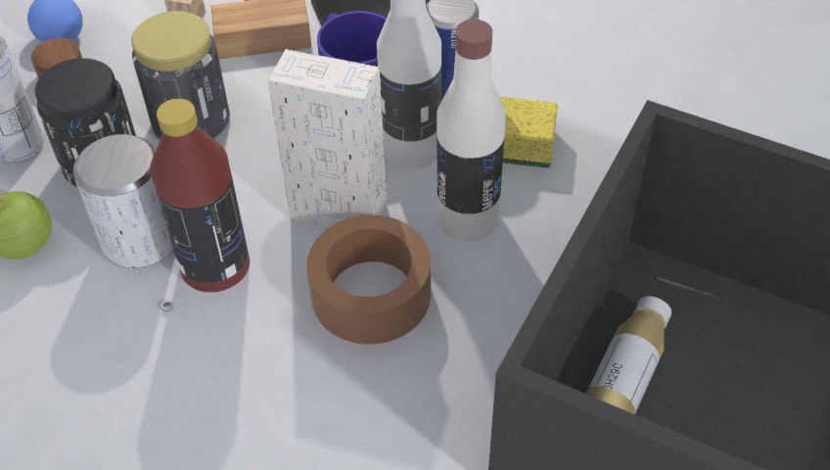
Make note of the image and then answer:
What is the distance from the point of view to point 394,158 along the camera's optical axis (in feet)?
3.55

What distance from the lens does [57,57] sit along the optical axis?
115.5 centimetres

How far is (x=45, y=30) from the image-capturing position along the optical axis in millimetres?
1178

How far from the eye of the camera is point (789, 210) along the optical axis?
0.90 metres

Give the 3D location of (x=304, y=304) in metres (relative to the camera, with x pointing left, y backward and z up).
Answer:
(0.100, -0.984, -0.063)

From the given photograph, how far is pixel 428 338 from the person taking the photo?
3.144 feet

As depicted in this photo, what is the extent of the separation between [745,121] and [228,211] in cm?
54.8

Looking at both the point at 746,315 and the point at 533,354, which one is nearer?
the point at 533,354

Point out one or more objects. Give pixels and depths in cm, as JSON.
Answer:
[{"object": "bottle", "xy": [632, 355], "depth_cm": 88.9}, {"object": "jar", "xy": [80, 109], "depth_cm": 99.3}]

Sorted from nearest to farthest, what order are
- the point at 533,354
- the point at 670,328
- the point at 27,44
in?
the point at 533,354 < the point at 670,328 < the point at 27,44

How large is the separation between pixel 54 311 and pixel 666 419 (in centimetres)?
55.0

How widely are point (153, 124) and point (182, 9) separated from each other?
17.7 cm

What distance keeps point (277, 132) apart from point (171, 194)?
0.12 metres

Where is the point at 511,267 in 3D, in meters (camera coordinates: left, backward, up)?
(-0.090, -1.007, -0.031)

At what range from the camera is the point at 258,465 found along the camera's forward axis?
0.88 meters

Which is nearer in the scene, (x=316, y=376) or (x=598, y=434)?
(x=598, y=434)

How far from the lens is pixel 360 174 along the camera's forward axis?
0.97 m

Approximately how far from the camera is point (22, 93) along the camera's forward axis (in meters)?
1.06
